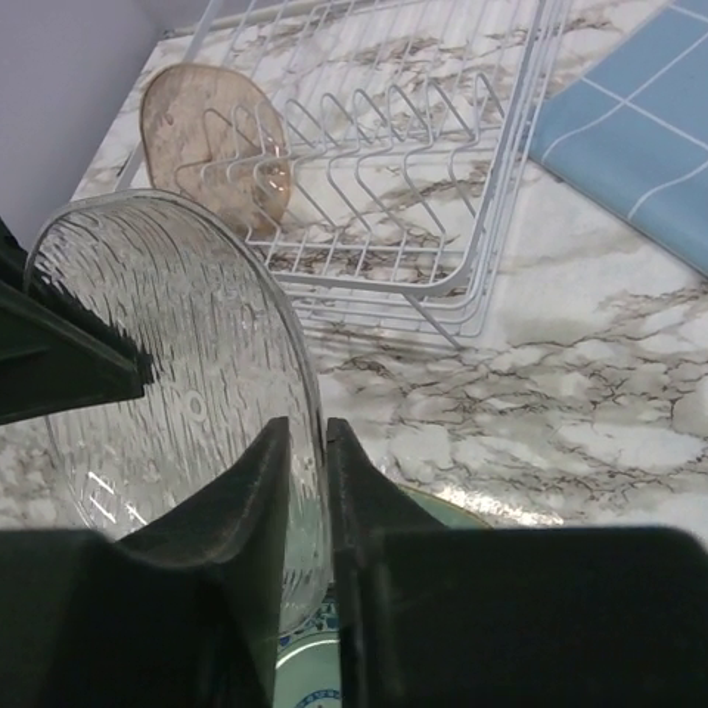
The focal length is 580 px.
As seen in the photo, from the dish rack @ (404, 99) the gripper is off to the left.
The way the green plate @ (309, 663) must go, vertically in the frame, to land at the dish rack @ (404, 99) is up.
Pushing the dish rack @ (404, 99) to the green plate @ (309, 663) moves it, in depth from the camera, closer
